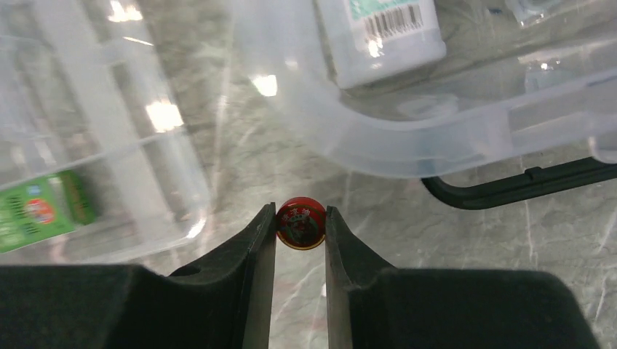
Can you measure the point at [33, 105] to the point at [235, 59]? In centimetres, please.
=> Roughly 12.6 cm.
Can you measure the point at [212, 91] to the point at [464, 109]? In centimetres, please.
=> Roughly 13.1 cm.
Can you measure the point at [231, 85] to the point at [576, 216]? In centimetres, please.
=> Roughly 19.8 cm.
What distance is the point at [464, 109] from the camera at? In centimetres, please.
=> Roughly 15.5 cm from the viewpoint.
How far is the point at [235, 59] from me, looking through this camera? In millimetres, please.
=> The camera is 165 mm from the point at [235, 59].
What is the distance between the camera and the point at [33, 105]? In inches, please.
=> 7.2 in.
